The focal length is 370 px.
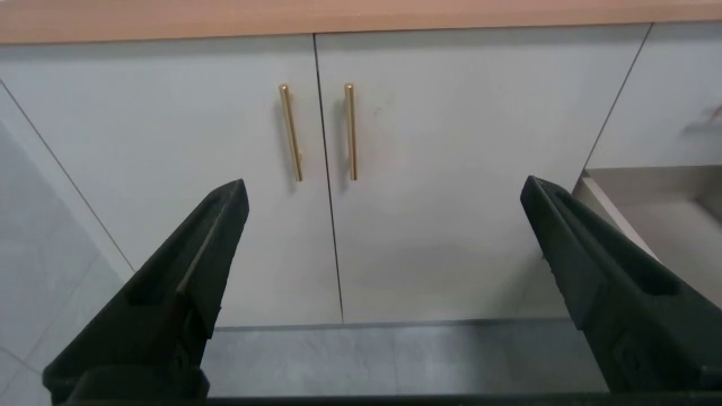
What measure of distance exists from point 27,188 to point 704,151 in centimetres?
103.7

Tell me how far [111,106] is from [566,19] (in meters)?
0.56

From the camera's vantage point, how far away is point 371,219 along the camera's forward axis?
0.64 metres

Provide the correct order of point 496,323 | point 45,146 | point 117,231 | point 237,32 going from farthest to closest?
point 496,323
point 117,231
point 45,146
point 237,32

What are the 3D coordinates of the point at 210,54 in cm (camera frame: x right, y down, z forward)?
(-17.6, -18.1, 42.5)

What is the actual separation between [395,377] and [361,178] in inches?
22.81

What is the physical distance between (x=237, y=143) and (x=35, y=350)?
420 millimetres

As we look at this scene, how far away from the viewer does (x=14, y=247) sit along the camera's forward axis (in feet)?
1.62

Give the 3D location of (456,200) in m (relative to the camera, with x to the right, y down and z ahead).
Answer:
(0.160, -0.014, 0.615)

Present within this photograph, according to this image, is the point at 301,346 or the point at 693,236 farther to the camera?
the point at 301,346

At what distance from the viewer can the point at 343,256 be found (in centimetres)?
70.2

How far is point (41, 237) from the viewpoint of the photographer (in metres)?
0.53

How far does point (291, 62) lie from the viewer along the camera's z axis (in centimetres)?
43.8

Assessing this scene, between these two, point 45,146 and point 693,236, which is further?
point 693,236

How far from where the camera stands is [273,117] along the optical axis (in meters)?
0.49

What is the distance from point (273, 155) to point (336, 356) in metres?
0.62

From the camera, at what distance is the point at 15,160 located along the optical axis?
49.1cm

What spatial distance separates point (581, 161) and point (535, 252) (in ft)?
0.71

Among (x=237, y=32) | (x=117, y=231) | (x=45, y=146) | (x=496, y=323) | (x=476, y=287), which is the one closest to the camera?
(x=237, y=32)

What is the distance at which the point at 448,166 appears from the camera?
1.852 feet

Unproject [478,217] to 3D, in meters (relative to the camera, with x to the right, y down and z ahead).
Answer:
(0.208, 0.015, 0.647)

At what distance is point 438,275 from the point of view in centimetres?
76.4

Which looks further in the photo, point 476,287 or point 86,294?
point 476,287
